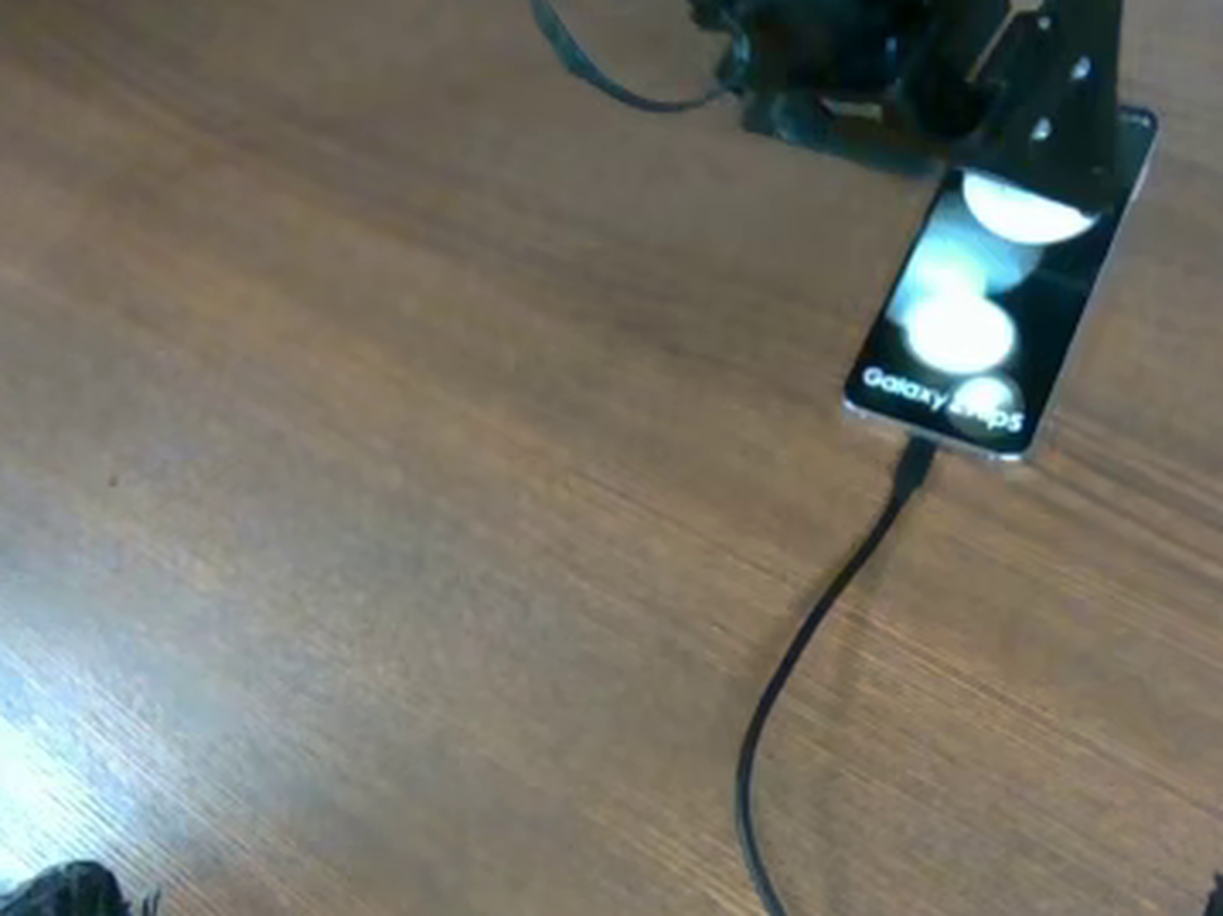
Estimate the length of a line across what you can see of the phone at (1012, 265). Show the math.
Real span ~ 7.1 cm
Endpoints: (920, 228), (1091, 298)
Span in the image = sqrt((1091 - 920)**2 + (298 - 228)**2) = 185 px
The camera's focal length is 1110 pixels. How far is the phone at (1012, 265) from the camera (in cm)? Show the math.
Distance = focal length * real span / span in the image = 1110 * 7.1 / 185 = 42.6 cm
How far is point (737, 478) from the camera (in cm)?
41.3
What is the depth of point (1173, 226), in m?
0.430
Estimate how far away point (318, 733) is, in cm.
39.6
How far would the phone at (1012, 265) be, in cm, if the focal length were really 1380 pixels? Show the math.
Distance = focal length * real span / span in the image = 1380 * 7.1 / 185 = 53.0 cm
